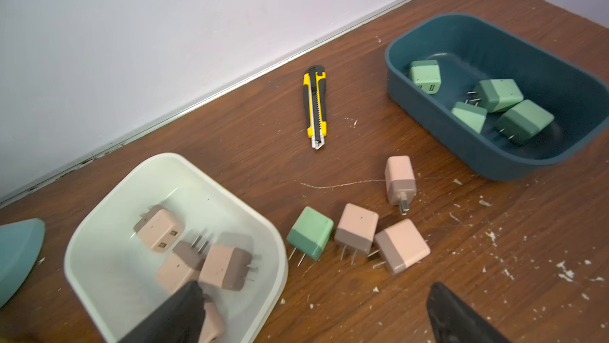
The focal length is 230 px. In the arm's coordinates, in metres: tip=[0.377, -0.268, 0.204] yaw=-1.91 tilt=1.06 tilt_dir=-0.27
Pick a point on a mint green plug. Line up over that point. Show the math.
Mint green plug: pixel (309, 234)
Going straight down, the gripper lands at: (332, 306)
Error right in the image: about -0.021 m
Error up in the image: about 0.066 m
Image right, in the arm's axes = (cos(yaw), sin(yaw)) = (cos(-1.91), sin(-1.91)) = (-0.333, -0.943)
Image up, in the arm's axes = (-sin(yaw), cos(yaw)) = (0.943, -0.333)
Move = error right * image right + error up * image up = -0.021 * (-0.333, -0.943) + 0.066 * (0.943, -0.333) = (0.069, -0.002) m
New position = tip + move = (0.377, -0.268) + (0.069, -0.002) = (0.446, -0.270) m
Length of the move = sqrt(0.069^2 + (-0.002)^2) = 0.069 m
Lined up to begin with (within 0.02 m)? 0.069 >= 0.02, so no
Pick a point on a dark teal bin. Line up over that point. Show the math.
Dark teal bin: pixel (475, 51)
Going straight down, the gripper lands at: (332, 306)
Error right in the image: about 0.243 m
Error up in the image: about 0.317 m
Image right, in the arm's axes = (cos(yaw), sin(yaw)) = (cos(-1.91), sin(-1.91)) = (-0.333, -0.943)
Image up, in the arm's axes = (-sin(yaw), cos(yaw)) = (0.943, -0.333)
Move = error right * image right + error up * image up = 0.243 * (-0.333, -0.943) + 0.317 * (0.943, -0.333) = (0.218, -0.335) m
New position = tip + move = (0.377, -0.268) + (0.218, -0.335) = (0.595, -0.603) m
Length of the move = sqrt(0.218^2 + (-0.335)^2) = 0.400 m
Lined up to begin with (within 0.02 m)? 0.400 >= 0.02, so no
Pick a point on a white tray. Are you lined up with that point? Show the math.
White tray: pixel (111, 266)
Going straight down, the gripper lands at: (332, 306)
Error right in the image: about -0.280 m
Error up in the image: about 0.041 m
Image right, in the arm's axes = (cos(yaw), sin(yaw)) = (cos(-1.91), sin(-1.91)) = (-0.333, -0.943)
Image up, in the arm's axes = (-sin(yaw), cos(yaw)) = (0.943, -0.333)
Move = error right * image right + error up * image up = -0.280 * (-0.333, -0.943) + 0.041 * (0.943, -0.333) = (0.132, 0.250) m
New position = tip + move = (0.377, -0.268) + (0.132, 0.250) = (0.509, -0.018) m
Length of the move = sqrt(0.132^2 + 0.250^2) = 0.283 m
Lined up (within 0.02 m)? 0.283 >= 0.02, so no
